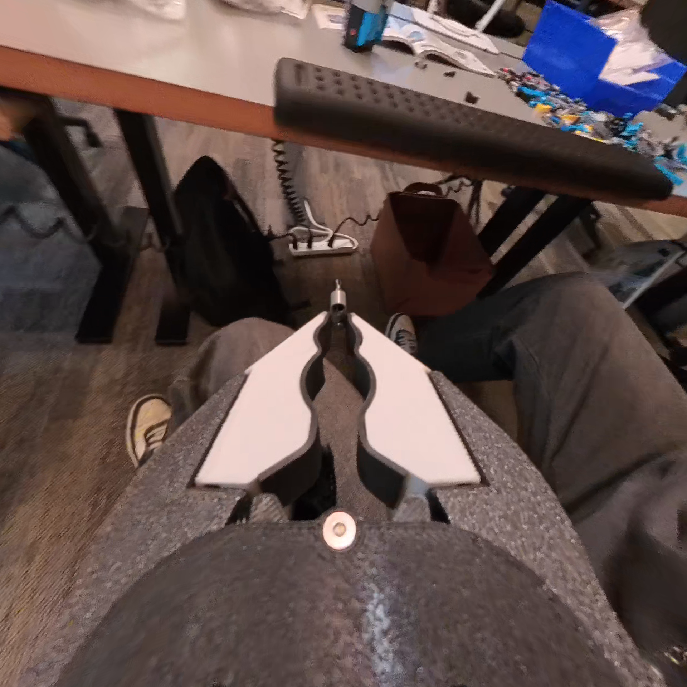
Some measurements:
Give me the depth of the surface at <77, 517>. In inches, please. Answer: 24.2 inches
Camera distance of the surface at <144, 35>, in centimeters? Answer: 31.1 centimeters
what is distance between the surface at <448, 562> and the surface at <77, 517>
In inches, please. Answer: 34.7 inches
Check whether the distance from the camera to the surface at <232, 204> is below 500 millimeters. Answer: nope
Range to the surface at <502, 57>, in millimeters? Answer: 696 millimeters
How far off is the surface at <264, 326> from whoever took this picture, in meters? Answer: 0.296 meters
